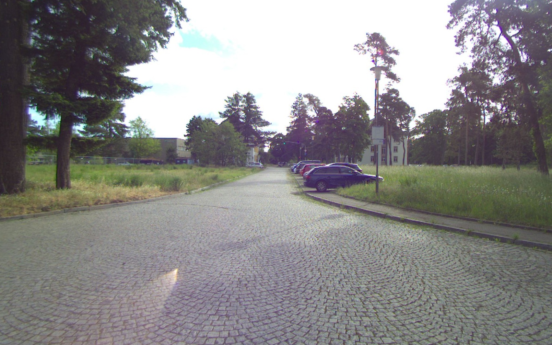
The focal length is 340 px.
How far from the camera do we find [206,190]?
18217 mm

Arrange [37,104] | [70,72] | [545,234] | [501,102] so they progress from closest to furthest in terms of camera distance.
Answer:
[545,234]
[37,104]
[70,72]
[501,102]

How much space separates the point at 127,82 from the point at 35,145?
4.13m

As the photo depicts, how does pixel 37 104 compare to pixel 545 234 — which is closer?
pixel 545 234

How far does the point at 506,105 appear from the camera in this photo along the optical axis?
29669mm

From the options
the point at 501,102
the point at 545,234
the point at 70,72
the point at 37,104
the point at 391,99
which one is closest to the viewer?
the point at 545,234

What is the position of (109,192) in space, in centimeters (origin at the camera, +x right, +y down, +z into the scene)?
(-643, 75, 1308)

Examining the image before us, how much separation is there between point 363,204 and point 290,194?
184 inches

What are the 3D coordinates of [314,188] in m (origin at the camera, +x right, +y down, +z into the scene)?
(2.31, 0.92, 20.13)

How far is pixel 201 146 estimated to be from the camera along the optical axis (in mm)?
74980

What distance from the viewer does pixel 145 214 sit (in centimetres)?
978

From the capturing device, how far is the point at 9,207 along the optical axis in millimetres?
9810

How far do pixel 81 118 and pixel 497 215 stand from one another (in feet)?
44.9

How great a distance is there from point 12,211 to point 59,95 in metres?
4.66

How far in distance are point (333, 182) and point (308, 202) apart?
239 inches

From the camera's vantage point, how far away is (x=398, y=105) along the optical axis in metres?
74.9

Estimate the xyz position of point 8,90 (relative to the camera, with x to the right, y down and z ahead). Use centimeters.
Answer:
(-831, -246, 1043)

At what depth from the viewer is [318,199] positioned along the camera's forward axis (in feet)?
48.7

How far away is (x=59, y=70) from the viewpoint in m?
13.5

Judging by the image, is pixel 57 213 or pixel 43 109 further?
pixel 43 109

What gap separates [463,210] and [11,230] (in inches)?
462

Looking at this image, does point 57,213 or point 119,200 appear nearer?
point 57,213

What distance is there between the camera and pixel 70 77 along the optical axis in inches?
498
